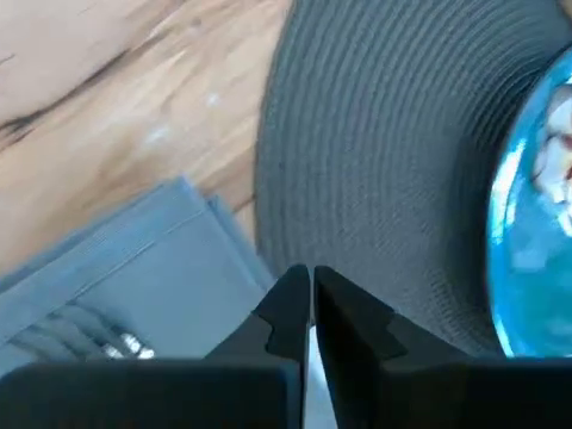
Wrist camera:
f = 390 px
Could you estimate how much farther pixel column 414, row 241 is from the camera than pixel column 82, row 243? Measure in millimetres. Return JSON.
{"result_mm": 54}
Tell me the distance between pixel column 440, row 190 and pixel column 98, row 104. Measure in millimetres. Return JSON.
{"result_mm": 154}
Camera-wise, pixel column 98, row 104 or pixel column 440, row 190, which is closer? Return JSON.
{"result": "pixel column 98, row 104"}
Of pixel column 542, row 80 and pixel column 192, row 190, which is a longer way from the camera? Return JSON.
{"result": "pixel column 542, row 80"}
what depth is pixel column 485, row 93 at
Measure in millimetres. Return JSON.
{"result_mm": 196}
